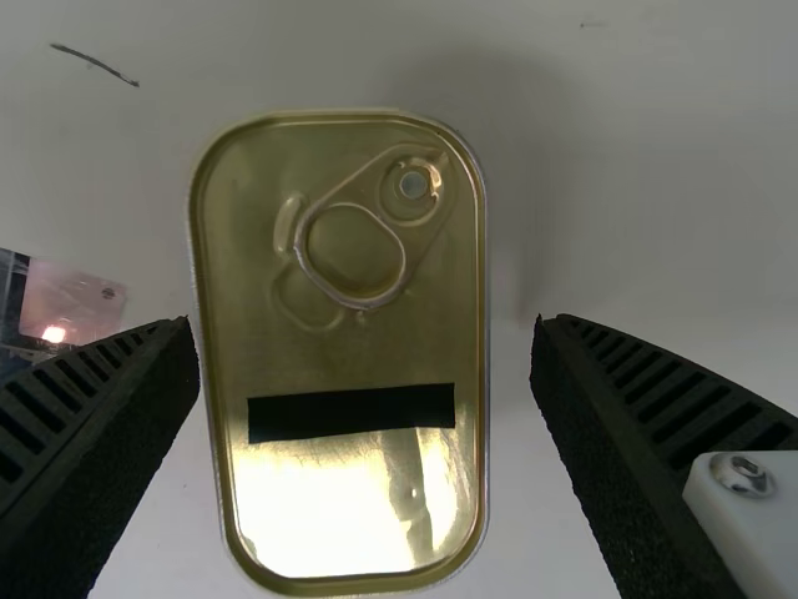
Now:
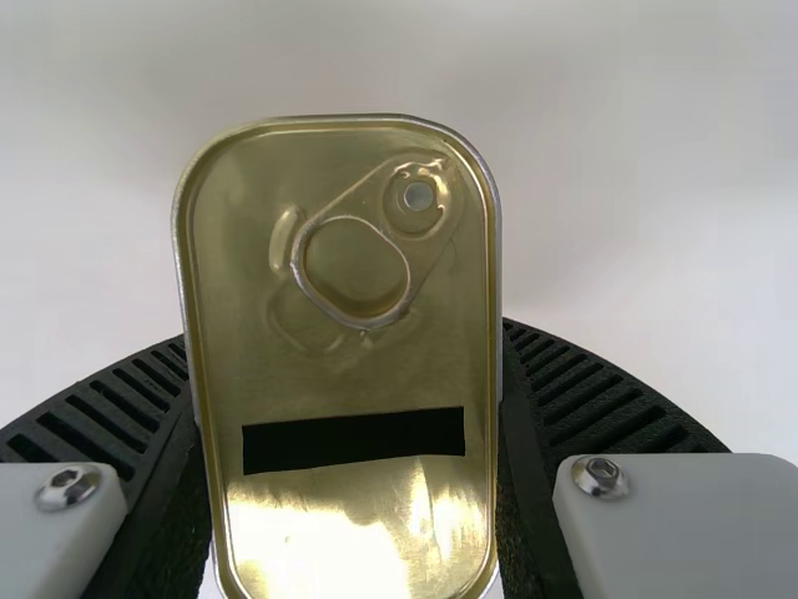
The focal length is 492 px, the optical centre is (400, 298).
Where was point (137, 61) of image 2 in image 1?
out of view
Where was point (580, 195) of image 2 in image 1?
out of view
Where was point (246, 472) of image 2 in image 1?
moved
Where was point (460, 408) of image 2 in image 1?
moved
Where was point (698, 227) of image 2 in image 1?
out of view
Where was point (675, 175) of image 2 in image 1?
out of view
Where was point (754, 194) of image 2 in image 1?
out of view
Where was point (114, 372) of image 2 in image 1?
on the gripper
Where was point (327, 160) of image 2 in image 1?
moved
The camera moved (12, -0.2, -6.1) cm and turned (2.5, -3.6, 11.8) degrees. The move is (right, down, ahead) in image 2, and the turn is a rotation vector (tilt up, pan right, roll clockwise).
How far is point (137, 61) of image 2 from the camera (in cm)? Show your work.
In image 1: out of view, so can't triangulate
Depth ≈ 19.3 cm
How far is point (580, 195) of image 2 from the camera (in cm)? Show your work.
In image 1: out of view, so can't triangulate
Depth ≈ 20.8 cm
